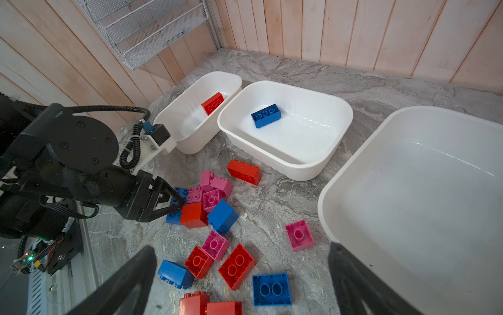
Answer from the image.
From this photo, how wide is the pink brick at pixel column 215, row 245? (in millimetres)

36 millimetres

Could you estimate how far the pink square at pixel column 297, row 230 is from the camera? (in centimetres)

25.6 centimetres

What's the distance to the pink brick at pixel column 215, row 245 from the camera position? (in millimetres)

286 millimetres

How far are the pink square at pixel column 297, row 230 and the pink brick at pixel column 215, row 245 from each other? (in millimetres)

132 millimetres

